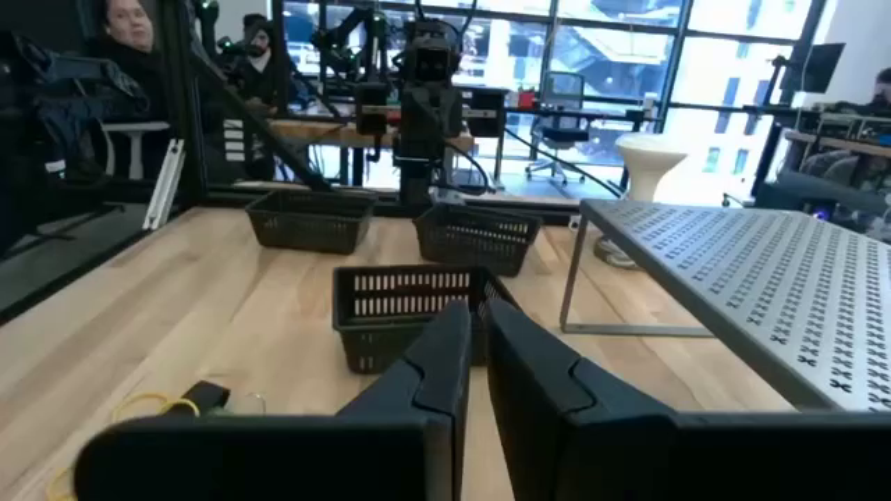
Measured against the claw, the black basket at (391,298) lies left.
From where the picture was taken, the black basket at (391,298) is about 46 cm away.
